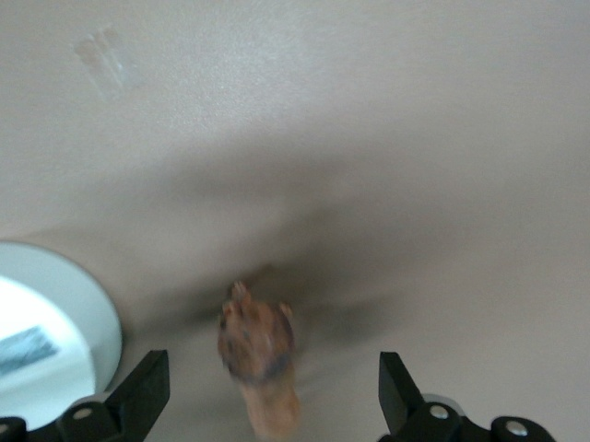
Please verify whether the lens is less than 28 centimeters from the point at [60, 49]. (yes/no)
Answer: Yes
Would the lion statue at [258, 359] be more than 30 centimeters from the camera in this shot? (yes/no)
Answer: No
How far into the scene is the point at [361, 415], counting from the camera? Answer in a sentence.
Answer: It's roughly 25.0 centimeters from the lens.
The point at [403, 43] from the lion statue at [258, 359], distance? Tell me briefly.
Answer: About 17.2 centimeters, straight-line.
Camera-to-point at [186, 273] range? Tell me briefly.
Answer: Depth: 20.7 centimeters.
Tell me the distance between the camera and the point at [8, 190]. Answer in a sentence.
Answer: I'd say 18.4 centimeters.
